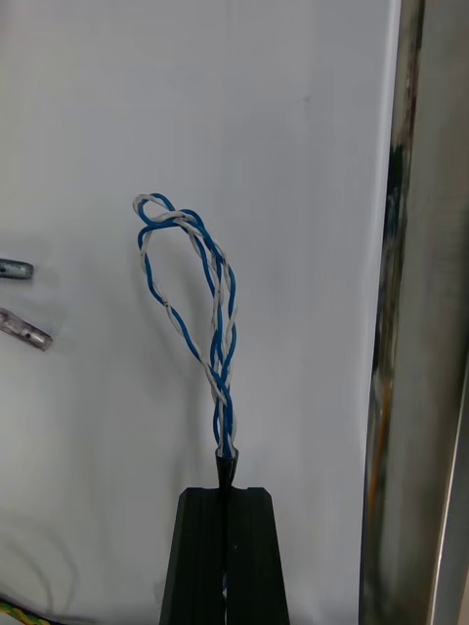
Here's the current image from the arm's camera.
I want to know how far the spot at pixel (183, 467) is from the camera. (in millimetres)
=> 136 millimetres
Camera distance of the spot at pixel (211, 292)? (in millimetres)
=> 119 millimetres
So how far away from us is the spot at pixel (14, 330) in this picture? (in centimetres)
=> 11.5 centimetres
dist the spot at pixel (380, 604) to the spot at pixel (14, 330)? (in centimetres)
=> 17.2 centimetres
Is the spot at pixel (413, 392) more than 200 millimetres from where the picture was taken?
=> Nope
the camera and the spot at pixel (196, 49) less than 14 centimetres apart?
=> Yep
